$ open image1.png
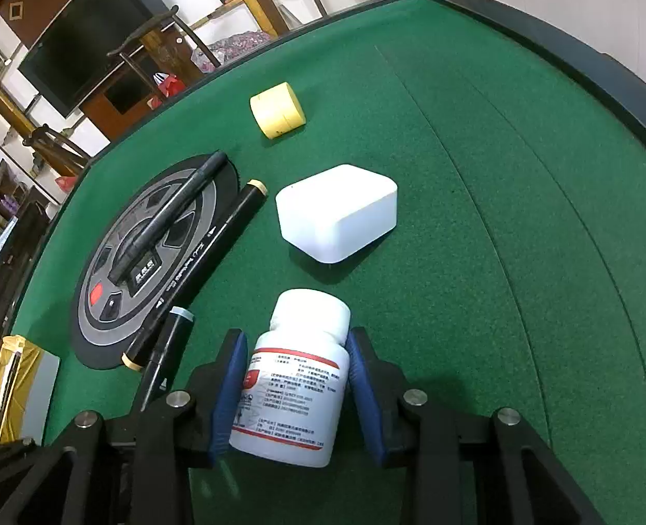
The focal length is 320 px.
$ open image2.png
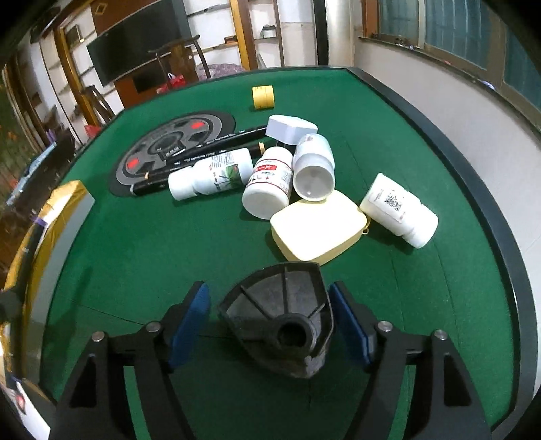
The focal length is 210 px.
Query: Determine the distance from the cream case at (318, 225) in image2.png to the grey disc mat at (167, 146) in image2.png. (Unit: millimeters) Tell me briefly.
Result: 263 millimetres or so.
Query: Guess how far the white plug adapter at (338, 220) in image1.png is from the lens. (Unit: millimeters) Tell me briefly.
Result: About 125 millimetres from the camera.
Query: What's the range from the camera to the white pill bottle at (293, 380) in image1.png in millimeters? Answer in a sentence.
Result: The white pill bottle at (293, 380) in image1.png sits about 93 millimetres away.
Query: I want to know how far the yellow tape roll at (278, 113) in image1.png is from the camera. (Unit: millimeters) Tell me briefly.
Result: Approximately 226 millimetres.
